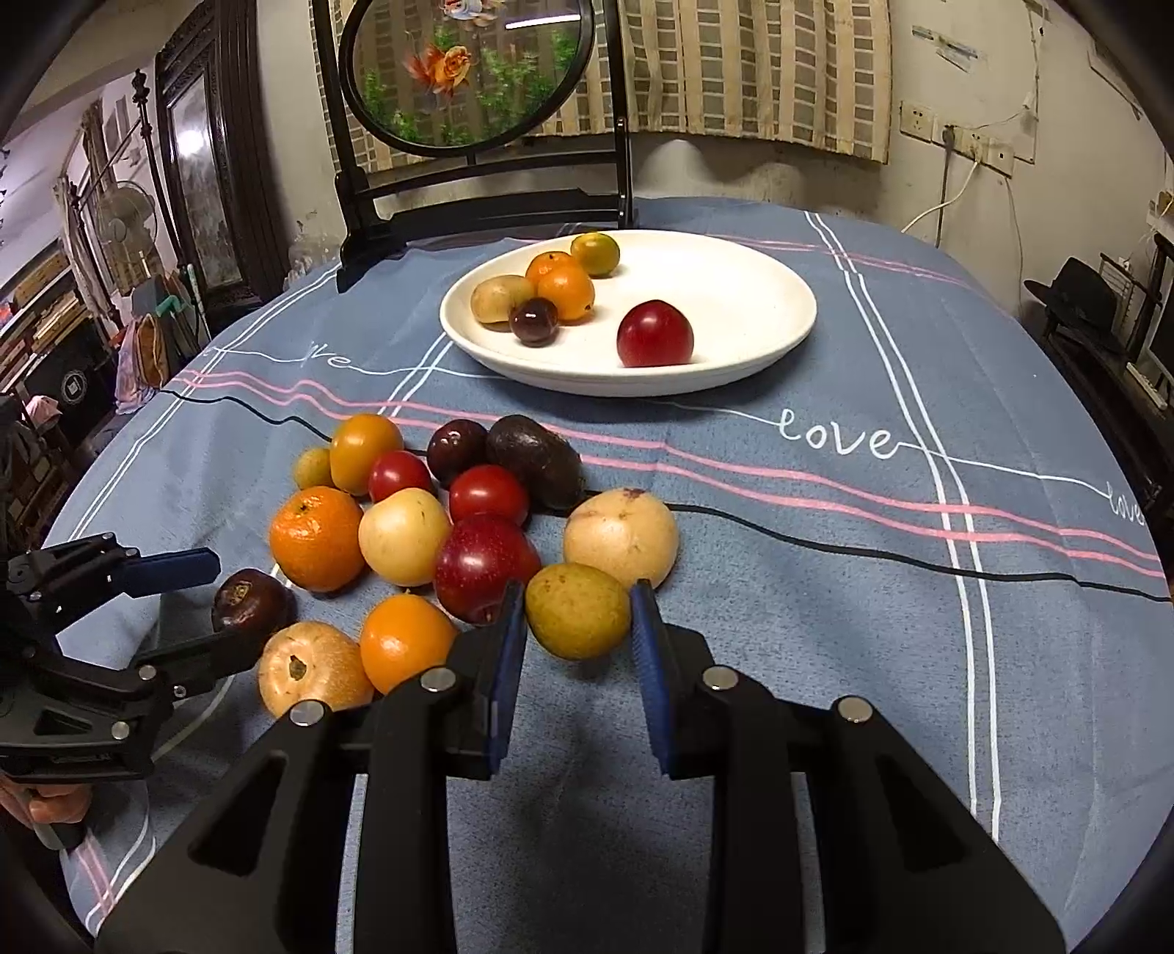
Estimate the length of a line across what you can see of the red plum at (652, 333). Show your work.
Physical size: about 4.0 cm
Edges: (616, 335), (693, 332)
Size in pixels = sqrt((693 - 616)^2 + (335 - 332)^2) = 77 px
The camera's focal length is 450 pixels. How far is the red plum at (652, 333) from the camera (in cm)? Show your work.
Distance = focal length * physical size / size in pixels = 450 * 4.0 / 77 = 23.4 cm
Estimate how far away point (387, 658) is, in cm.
12.1
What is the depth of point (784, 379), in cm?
23.8
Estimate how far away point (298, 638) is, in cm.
12.8
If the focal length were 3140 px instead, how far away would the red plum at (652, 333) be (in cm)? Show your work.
Distance = focal length * physical size / size in pixels = 3140 * 4.0 / 77 = 163.1 cm
